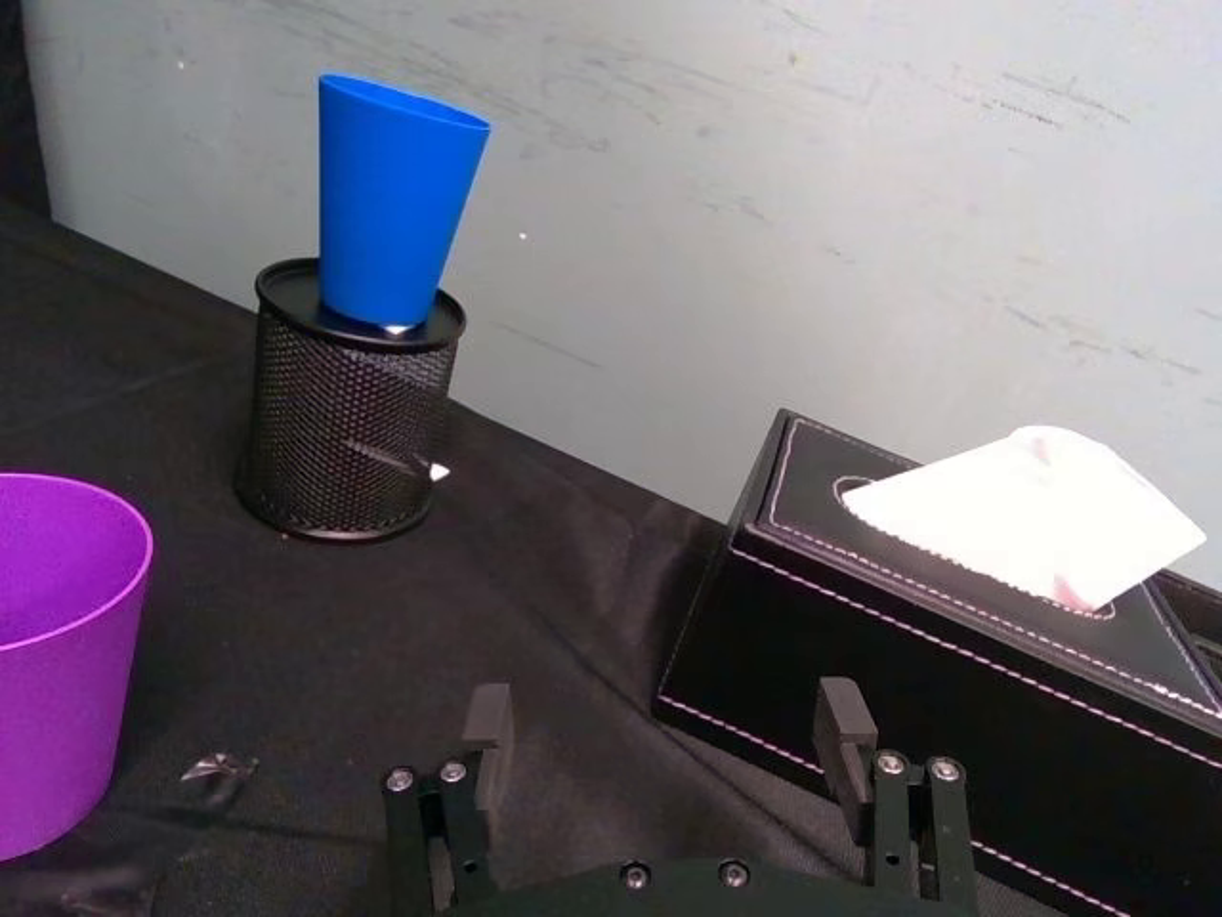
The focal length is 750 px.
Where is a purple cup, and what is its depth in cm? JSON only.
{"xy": [73, 543], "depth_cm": 19.8}
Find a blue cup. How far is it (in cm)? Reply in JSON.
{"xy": [401, 153], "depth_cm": 25.8}
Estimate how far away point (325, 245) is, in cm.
28.7
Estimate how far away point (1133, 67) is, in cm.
50.2
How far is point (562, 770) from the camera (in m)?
0.26
